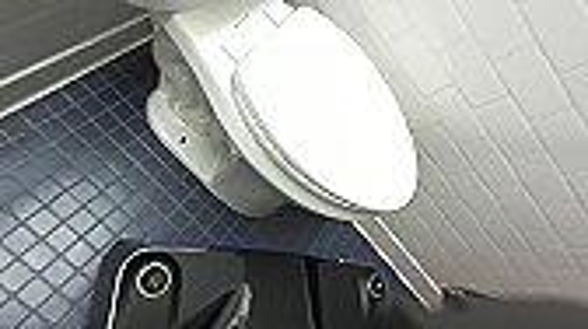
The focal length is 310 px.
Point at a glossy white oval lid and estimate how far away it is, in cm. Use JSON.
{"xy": [323, 110], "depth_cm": 58.9}
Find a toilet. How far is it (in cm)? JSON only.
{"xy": [274, 113], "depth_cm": 52.0}
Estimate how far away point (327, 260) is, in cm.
76.2
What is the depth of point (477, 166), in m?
0.789
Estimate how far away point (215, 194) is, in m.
0.914
